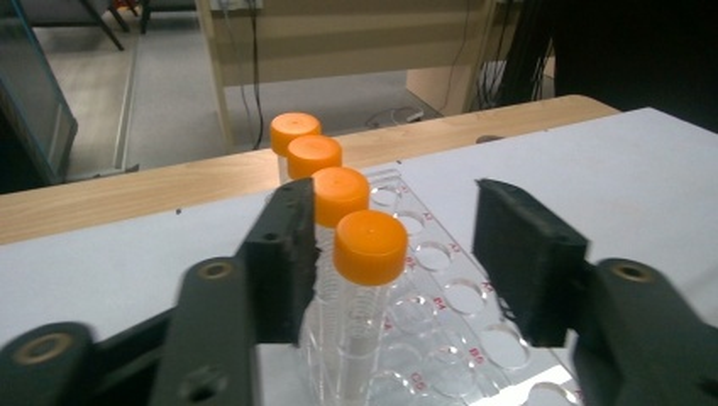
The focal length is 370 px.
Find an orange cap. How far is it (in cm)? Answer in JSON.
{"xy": [370, 237], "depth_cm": 10.0}
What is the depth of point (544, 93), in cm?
145.5
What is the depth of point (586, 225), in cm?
29.9
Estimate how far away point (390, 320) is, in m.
0.142
